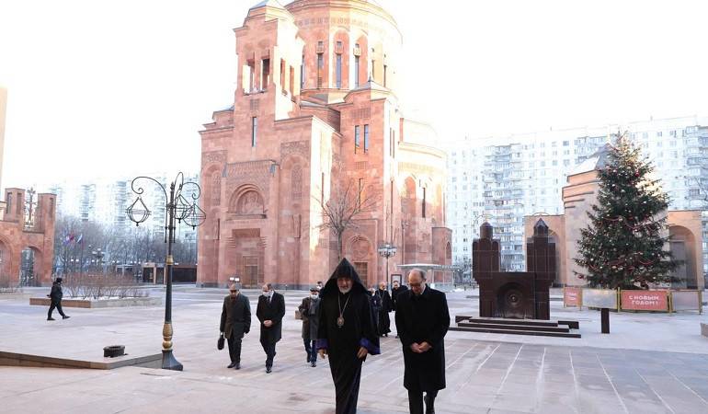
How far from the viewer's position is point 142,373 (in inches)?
328

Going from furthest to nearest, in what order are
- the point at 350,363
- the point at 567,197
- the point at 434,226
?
the point at 434,226, the point at 567,197, the point at 350,363

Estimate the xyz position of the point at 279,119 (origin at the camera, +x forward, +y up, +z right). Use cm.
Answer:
(3959, 675, -576)

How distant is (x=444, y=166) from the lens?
5053 cm

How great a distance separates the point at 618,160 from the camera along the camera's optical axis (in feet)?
80.5

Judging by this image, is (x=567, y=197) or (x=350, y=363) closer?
(x=350, y=363)

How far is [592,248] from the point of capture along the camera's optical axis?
24.0m

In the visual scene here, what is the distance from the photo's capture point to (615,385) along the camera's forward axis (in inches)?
314

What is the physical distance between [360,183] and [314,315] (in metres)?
31.8

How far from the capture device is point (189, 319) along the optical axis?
1783cm

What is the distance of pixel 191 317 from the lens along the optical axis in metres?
18.5

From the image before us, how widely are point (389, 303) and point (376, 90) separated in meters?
30.7

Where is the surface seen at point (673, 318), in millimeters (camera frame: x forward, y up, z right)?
(19922, -4319, 12352)

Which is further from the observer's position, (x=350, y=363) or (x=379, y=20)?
(x=379, y=20)

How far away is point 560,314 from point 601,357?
37.8ft

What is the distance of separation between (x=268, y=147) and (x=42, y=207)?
2342cm

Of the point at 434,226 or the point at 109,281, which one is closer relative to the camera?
the point at 109,281

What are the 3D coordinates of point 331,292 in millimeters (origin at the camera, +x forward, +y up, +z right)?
(5652, -933, -247)

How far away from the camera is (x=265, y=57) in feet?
134

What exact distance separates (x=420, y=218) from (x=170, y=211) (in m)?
37.2

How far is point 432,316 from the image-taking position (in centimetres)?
544

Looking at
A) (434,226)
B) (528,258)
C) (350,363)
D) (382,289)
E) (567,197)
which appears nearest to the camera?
(350,363)

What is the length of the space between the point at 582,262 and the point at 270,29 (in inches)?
1132
